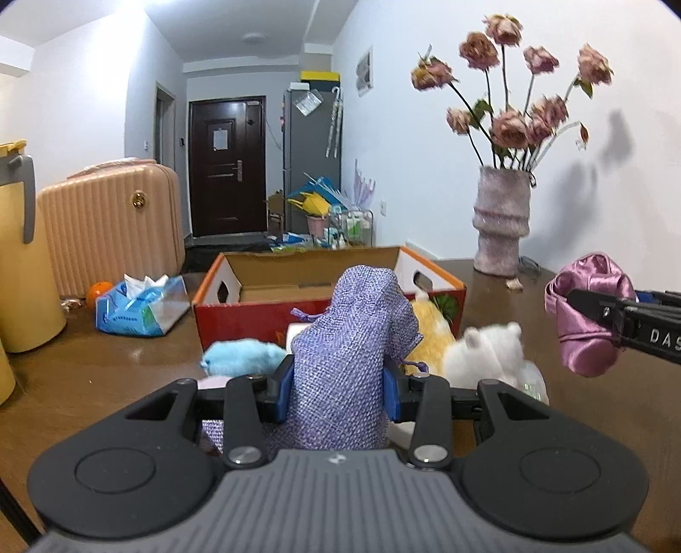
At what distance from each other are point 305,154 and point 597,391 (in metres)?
3.078

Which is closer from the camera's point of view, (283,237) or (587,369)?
(587,369)

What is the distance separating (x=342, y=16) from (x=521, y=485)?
3484mm

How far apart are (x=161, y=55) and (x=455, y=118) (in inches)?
146.97

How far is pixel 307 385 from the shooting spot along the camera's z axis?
0.123m

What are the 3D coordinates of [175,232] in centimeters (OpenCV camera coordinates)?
(-31.4, -10.0, 55.0)

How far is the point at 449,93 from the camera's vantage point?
111.0cm

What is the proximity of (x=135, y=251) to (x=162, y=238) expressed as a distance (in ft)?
0.189

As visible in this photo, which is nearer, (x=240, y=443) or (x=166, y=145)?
(x=240, y=443)

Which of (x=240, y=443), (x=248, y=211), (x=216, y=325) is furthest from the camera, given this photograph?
(x=248, y=211)

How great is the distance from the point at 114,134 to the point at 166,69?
1.543 meters

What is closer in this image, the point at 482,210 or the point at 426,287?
the point at 426,287

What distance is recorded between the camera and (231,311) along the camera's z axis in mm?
340

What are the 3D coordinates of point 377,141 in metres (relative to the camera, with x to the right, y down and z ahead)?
(0.261, -0.970, 2.005)

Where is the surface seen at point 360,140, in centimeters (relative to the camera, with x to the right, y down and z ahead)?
(17.0, -113.8, 234.4)

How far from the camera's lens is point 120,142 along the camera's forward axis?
2.045 m

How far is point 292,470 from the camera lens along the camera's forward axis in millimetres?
55

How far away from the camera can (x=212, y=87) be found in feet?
12.491

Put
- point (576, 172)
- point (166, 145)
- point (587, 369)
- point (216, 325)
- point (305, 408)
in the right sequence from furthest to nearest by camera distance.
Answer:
point (166, 145)
point (576, 172)
point (216, 325)
point (587, 369)
point (305, 408)

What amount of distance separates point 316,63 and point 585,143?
144.53 inches

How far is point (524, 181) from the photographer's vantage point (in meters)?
0.575

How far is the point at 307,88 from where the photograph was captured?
270.8cm

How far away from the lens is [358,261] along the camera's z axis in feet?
1.930
